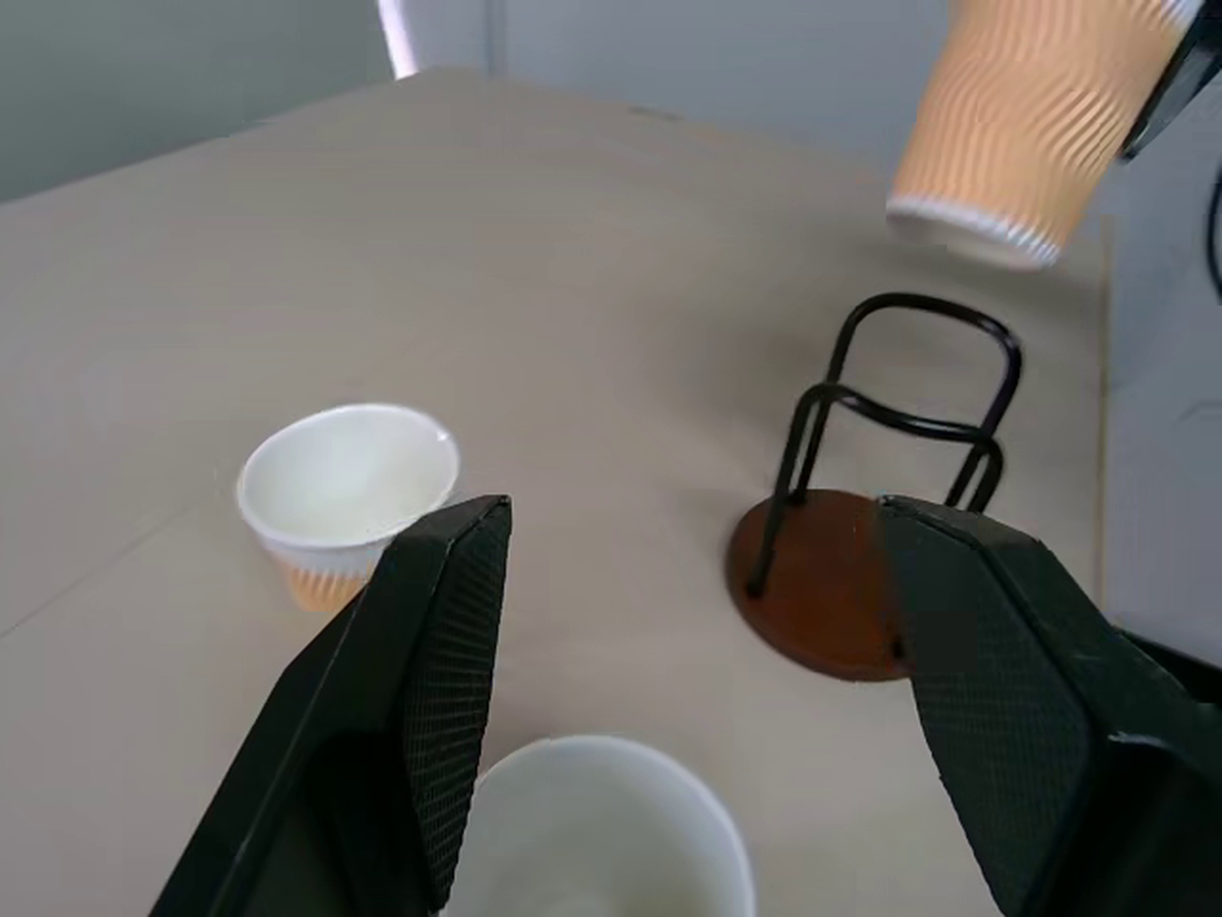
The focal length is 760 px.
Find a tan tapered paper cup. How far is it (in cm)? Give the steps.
Position in the image: (1041, 85)
Edge pixels: (933, 76), (1122, 142)
Apparent span = √((1122 − 933)² + (142 − 76)²) = 200 px
Real span ≈ 6.0 cm
Distance = focal length × real span ÷ apparent span = 760 × 6.0 ÷ 200 = 22.8 cm
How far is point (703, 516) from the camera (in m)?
0.356
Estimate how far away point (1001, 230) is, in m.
0.225
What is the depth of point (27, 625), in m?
0.286
